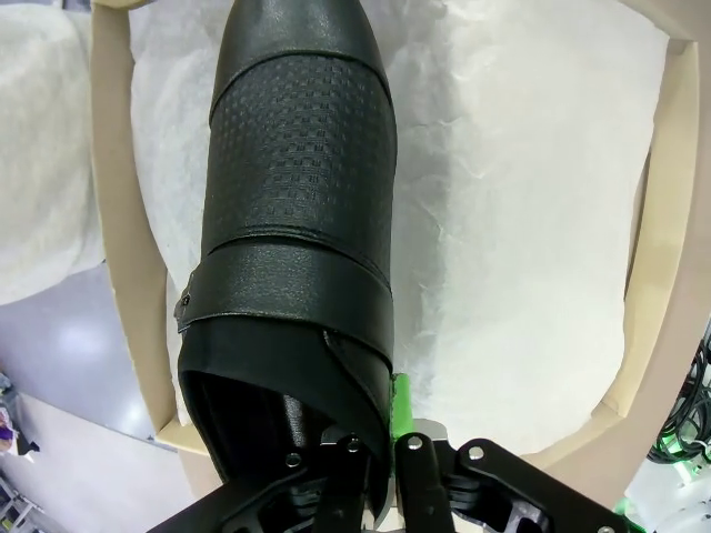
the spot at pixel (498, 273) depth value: 208 millimeters.
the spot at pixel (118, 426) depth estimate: 2005 millimeters.
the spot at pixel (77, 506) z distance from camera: 2571 millimeters.
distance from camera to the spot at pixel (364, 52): 126 millimeters.
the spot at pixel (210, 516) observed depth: 77 millimeters.
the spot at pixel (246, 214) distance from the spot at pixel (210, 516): 79 millimeters.
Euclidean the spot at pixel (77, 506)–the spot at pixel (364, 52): 4105 millimeters.
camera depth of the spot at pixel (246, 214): 109 millimeters.
